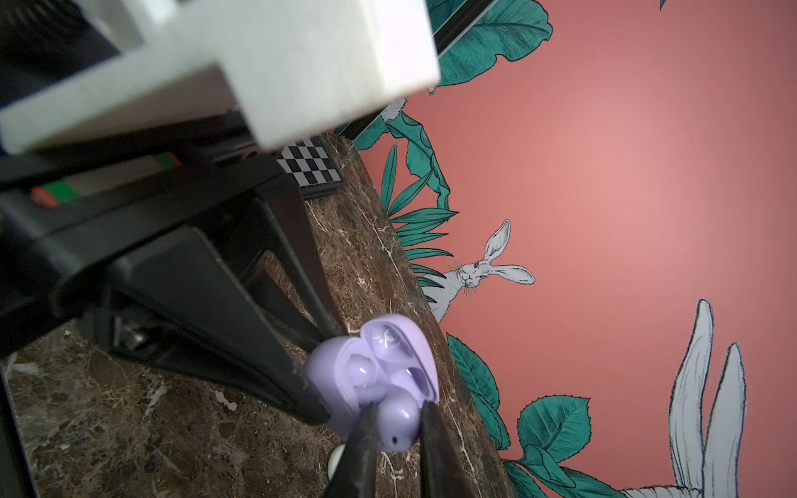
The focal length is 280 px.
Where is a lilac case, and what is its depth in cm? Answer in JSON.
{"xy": [377, 367], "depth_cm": 10.8}
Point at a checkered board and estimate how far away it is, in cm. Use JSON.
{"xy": [305, 161], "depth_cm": 57.3}
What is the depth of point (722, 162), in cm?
53.8
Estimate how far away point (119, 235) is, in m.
0.066
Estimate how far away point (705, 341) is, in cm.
58.2
